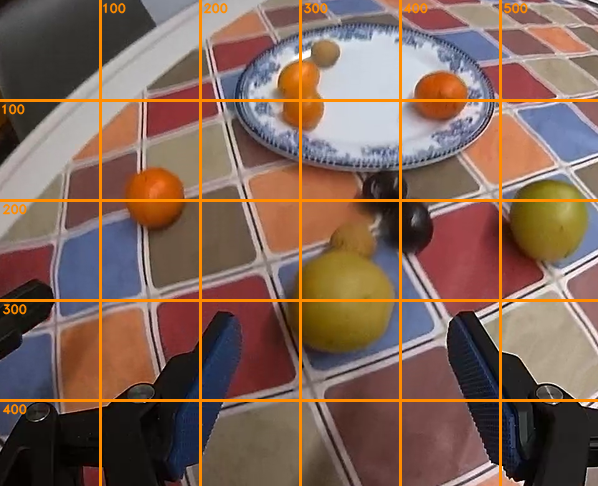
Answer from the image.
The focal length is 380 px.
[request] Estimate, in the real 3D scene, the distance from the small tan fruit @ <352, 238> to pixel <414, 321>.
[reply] About 5.6 centimetres
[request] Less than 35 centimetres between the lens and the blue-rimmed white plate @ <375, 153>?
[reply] Yes
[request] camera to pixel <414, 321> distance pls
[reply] About 19.5 centimetres
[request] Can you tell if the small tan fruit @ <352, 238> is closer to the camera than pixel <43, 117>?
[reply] Yes
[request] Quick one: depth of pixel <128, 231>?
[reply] About 25.3 centimetres
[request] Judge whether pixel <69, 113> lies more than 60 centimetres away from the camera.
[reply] No
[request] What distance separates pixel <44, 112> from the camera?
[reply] About 64.5 centimetres
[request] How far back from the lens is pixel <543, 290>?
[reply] About 19.1 centimetres
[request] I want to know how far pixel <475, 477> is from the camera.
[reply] About 14.4 centimetres
